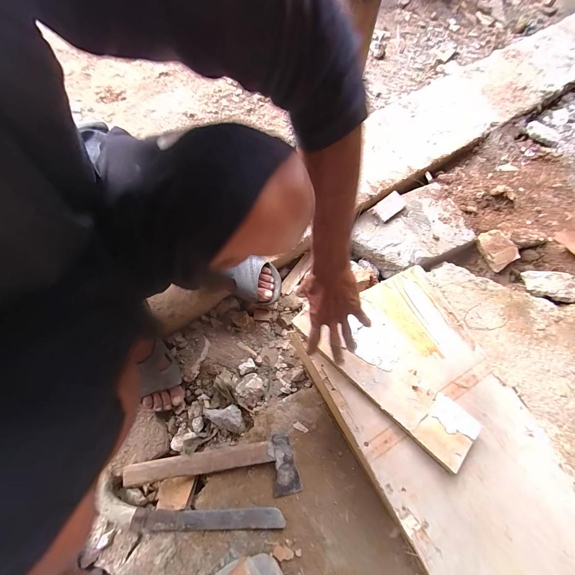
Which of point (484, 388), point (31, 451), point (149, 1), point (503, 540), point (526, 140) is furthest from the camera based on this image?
point (526, 140)

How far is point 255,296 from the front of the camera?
0.59 meters

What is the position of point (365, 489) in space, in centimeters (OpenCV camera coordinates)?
(15.0, 38.8, 52.8)

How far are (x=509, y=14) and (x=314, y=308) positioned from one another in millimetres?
1847

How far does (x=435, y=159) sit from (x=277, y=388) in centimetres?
75.9

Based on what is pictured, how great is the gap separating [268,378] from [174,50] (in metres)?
0.59

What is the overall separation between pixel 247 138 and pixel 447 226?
695 mm

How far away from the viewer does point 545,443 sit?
1.775ft

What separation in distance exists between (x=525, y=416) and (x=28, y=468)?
0.77m

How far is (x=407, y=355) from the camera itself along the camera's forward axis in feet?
1.87

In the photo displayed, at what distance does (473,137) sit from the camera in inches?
31.95

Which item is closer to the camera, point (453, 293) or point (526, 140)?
point (453, 293)

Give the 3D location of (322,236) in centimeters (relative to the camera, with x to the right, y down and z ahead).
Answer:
(4.8, -7.0, 37.6)

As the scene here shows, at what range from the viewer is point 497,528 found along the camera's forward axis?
46.7 cm

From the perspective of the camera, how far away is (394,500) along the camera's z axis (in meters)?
0.46

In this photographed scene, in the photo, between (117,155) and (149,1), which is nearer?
(149,1)

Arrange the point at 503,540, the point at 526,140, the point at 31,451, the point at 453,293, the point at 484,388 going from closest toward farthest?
the point at 31,451 → the point at 503,540 → the point at 484,388 → the point at 453,293 → the point at 526,140

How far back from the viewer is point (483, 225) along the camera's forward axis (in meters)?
0.74

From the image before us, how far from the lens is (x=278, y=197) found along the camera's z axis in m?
0.19

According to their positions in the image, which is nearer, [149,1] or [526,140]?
[149,1]

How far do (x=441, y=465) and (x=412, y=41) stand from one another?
1.46 m

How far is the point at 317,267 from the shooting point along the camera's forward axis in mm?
417

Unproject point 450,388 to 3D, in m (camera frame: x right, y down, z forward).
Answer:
(0.326, 0.202, 0.550)
